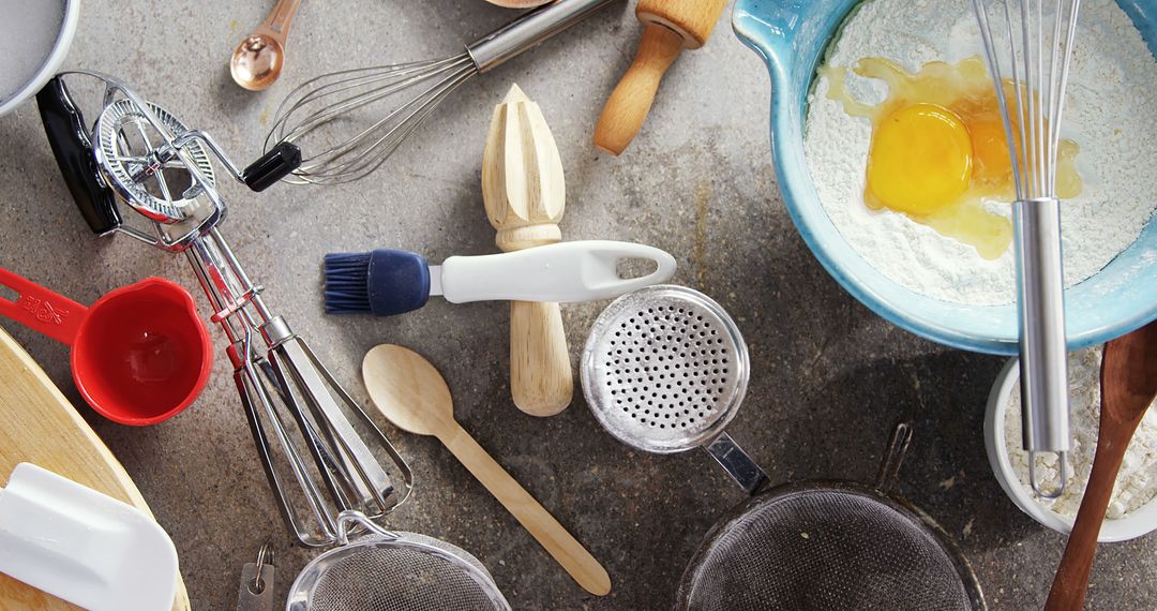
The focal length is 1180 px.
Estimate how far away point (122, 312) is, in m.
0.657
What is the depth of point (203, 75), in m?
0.678
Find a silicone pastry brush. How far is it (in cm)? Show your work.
Location: (485, 276)
Edge pixels: (326, 286), (673, 265)
Size in pixels = sqrt((673 - 326)^2 + (286 - 265)^2) = 348 px
True size ≈ 18.4 cm
Depth = focal length * true size / size in pixels = 1180 * 18.4 / 348 = 62.4 cm
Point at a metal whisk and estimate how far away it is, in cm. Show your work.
Location: (249, 325)
Edge pixels: (78, 72), (371, 517)
Size in pixels = sqrt((371 - 78)^2 + (517 - 72)^2) = 533 px
True size ≈ 28.9 cm
Depth = focal length * true size / size in pixels = 1180 * 28.9 / 533 = 64.0 cm
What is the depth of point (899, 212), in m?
0.617
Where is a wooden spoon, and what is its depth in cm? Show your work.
Location: (434, 418)
Edge pixels: (370, 351), (607, 592)
Size in pixels = sqrt((607 - 370)^2 + (592 - 351)^2) = 338 px
True size ≈ 18.9 cm
Depth = focal length * true size / size in pixels = 1180 * 18.9 / 338 = 66.0 cm
